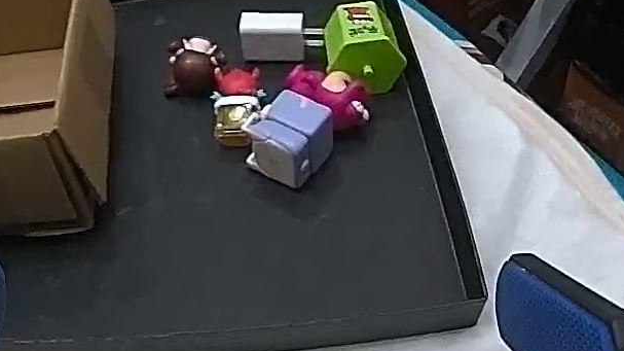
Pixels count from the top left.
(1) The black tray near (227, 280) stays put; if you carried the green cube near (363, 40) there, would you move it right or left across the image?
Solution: left
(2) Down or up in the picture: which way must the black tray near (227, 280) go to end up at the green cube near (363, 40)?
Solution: up
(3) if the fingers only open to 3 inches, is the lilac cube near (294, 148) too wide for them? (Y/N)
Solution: N
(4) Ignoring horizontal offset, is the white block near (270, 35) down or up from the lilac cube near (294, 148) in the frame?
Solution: up
